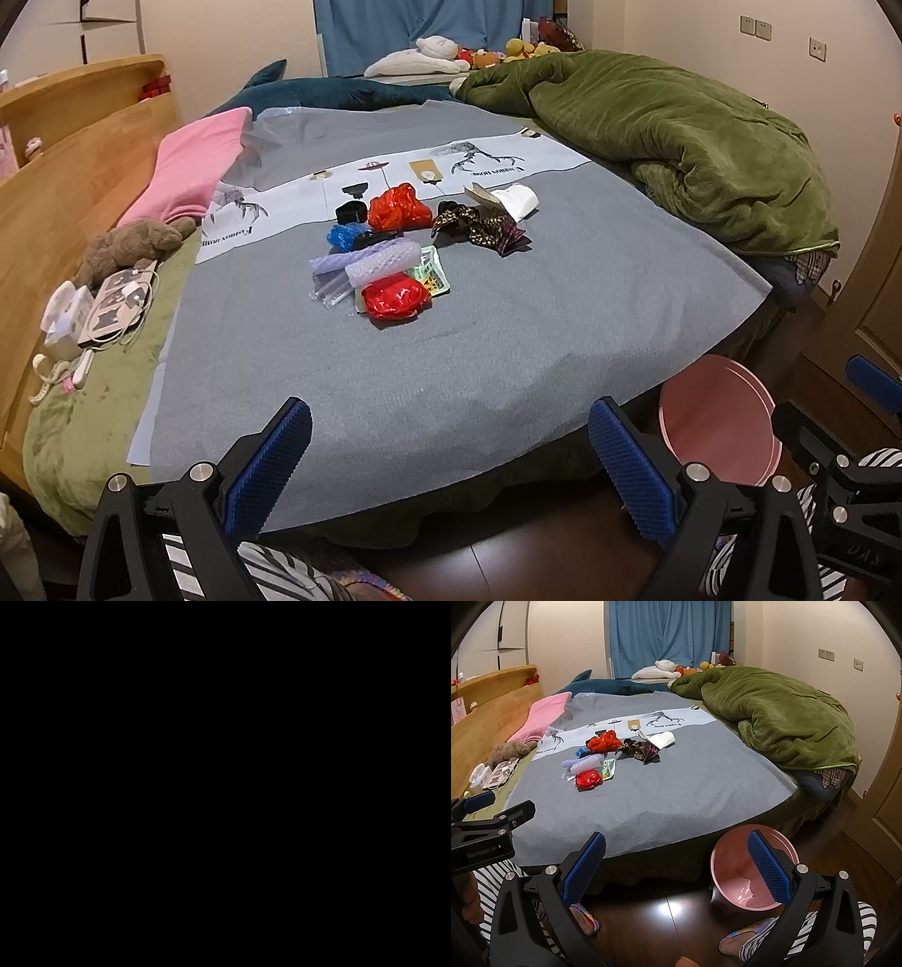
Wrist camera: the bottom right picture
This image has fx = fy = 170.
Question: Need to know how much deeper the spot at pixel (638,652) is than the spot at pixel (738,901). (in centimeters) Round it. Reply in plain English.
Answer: By about 117 cm.

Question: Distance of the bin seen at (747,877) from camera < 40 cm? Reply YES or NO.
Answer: NO.

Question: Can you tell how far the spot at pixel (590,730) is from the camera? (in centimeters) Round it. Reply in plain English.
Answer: The spot at pixel (590,730) sits about 74 cm away.

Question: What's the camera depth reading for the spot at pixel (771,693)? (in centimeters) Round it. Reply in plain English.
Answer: Roughly 52 cm from the viewpoint.

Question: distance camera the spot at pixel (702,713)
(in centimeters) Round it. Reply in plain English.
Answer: I'd estimate 85 cm.

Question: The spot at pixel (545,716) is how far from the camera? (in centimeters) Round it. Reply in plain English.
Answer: I'd estimate 85 cm.

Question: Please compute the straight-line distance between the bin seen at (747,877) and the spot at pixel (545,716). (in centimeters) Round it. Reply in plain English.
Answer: They're about 143 cm apart.

